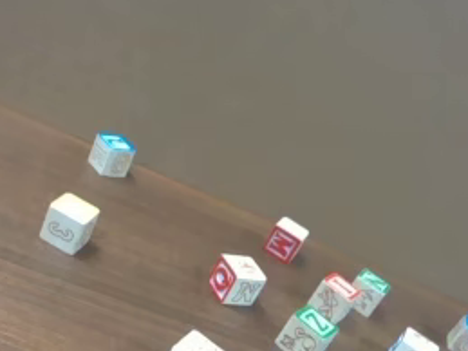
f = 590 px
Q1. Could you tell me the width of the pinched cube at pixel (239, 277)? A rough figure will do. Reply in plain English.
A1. I'd estimate 4cm.

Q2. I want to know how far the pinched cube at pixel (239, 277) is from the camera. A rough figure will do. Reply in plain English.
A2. Close to 45cm.

